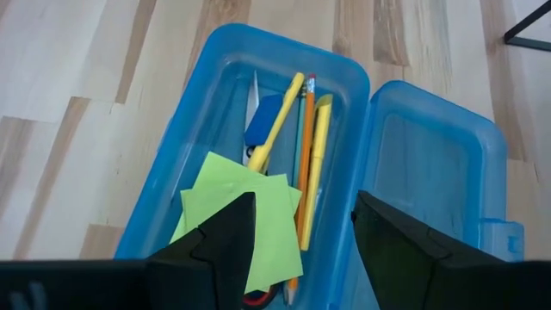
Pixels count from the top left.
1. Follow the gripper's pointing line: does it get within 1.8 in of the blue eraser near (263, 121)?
Yes.
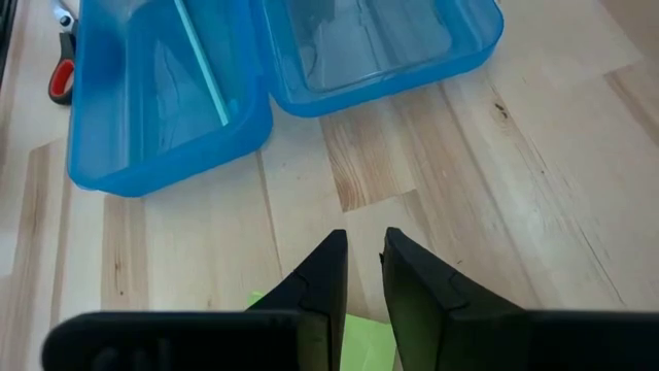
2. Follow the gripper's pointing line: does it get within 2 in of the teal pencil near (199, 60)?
No.
